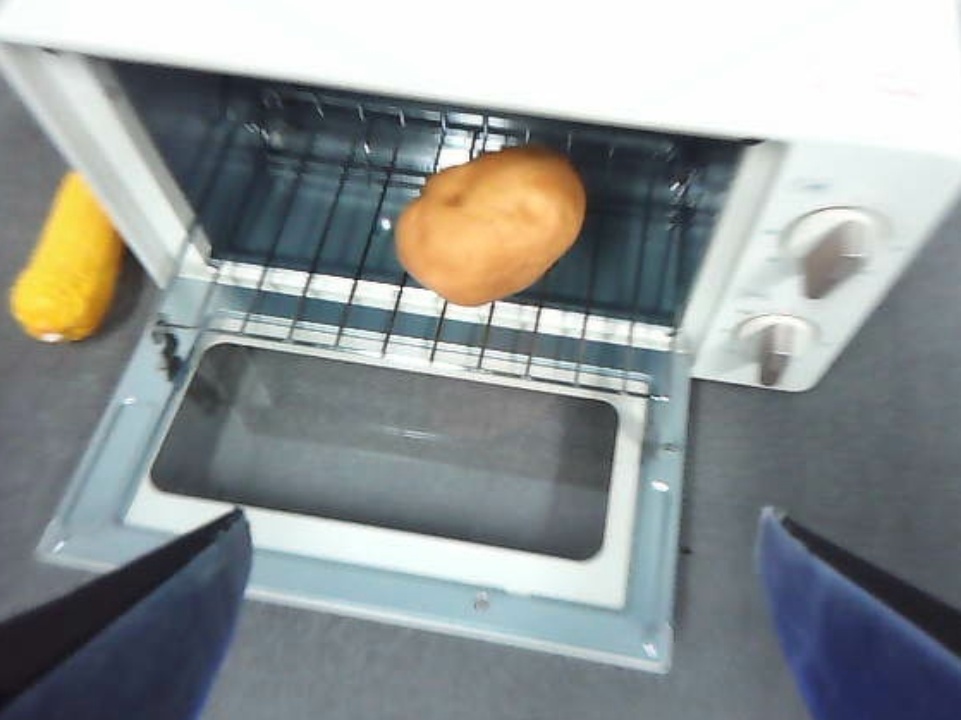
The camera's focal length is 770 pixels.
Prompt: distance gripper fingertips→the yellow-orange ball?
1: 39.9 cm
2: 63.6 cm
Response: 1

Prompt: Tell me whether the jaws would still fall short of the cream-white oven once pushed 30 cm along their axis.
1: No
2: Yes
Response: 1

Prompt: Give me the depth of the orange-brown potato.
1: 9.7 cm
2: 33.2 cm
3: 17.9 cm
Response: 2

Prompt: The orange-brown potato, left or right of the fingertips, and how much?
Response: Left: 1.2 cm.

